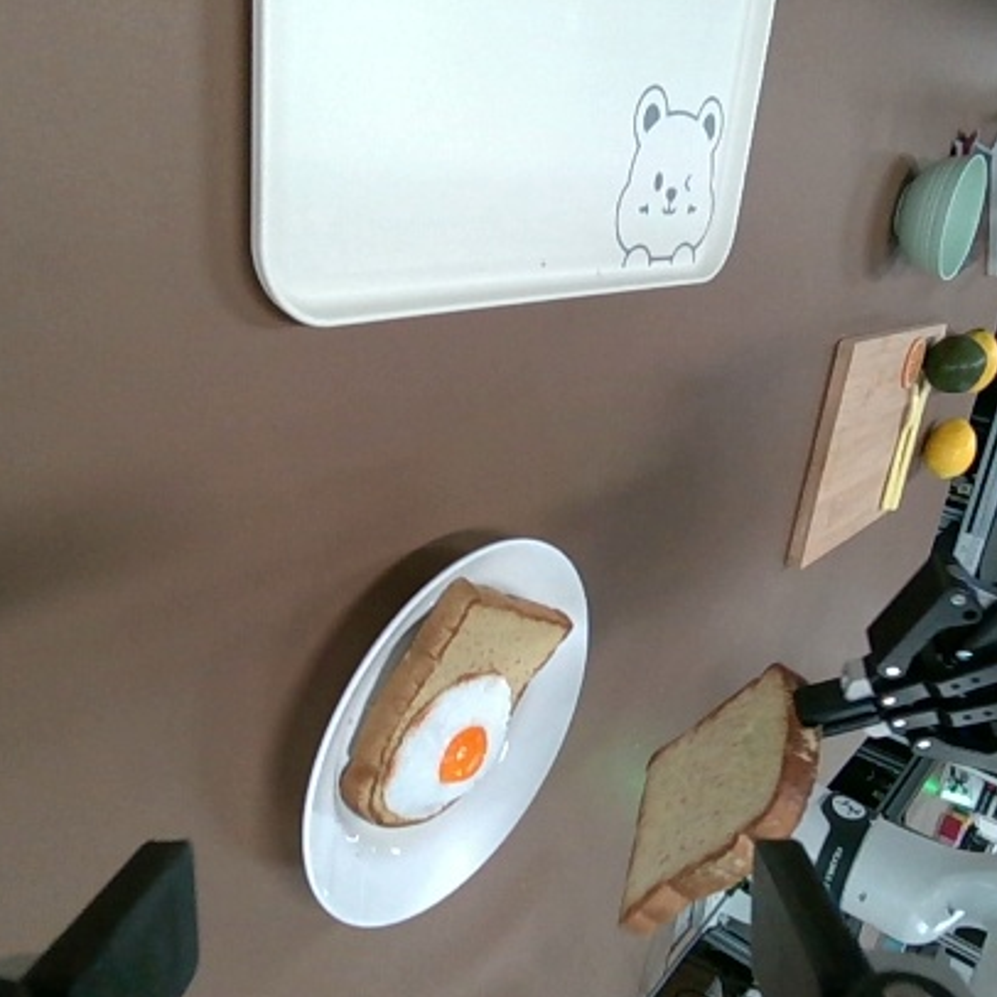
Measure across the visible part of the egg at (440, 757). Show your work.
Physical size ≈ 9.2 cm
Edges: (389, 809), (510, 687)
Size in pixels = √((510 − 389)² + (809 − 687)²) = 172 px
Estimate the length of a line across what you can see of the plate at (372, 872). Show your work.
Physical size ≈ 22.0 cm
Edges: (350, 924), (540, 544)
Size in pixels = √((540 − 350)² + (924 − 544)²) = 425 px
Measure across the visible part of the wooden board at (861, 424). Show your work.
Physical size ≈ 24.8 cm
Edges: (816, 558), (893, 332)
Size in pixels = √((893 − 816)² + (558 − 332)²) = 239 px
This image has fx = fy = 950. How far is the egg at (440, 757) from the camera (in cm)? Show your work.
Depth = focal length × physical size / size in pixels = 950 × 9.2 / 172 = 50.8 cm
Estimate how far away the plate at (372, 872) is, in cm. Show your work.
Depth = focal length × physical size / size in pixels = 950 × 22.0 / 425 = 49.2 cm
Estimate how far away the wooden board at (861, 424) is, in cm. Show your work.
Depth = focal length × physical size / size in pixels = 950 × 24.8 / 239 = 98.6 cm
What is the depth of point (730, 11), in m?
0.554
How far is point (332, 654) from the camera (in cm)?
45.6
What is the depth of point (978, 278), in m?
1.255
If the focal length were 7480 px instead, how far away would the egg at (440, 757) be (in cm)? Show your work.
Depth = focal length × physical size / size in pixels = 7480 × 9.2 / 172 = 400.1 cm
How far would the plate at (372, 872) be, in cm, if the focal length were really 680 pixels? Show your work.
Depth = focal length × physical size / size in pixels = 680 × 22.0 / 425 = 35.2 cm
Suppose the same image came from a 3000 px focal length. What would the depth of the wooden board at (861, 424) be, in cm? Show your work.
Depth = focal length × physical size / size in pixels = 3000 × 24.8 / 239 = 311.3 cm
